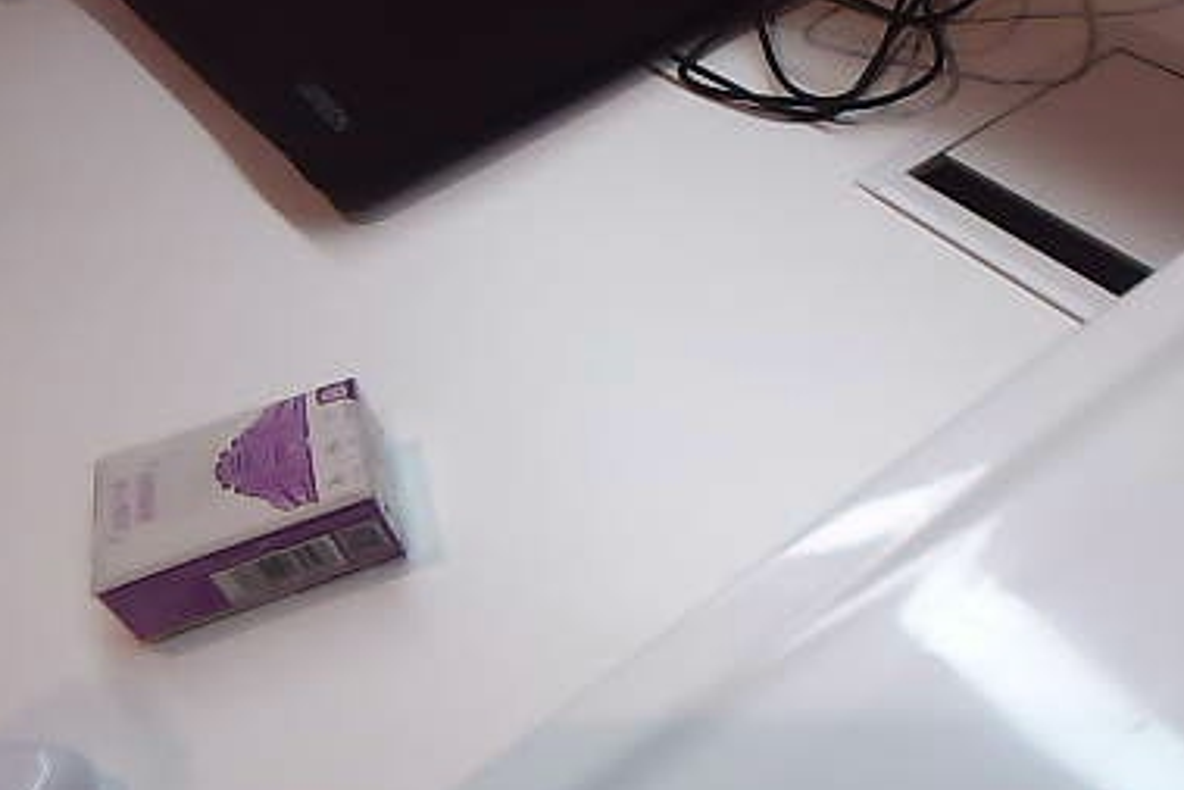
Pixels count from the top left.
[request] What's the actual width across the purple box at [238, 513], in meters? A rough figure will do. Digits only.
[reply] 0.05
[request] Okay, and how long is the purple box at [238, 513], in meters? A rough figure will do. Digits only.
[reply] 0.08
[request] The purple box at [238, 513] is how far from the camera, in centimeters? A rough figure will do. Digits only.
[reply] 37
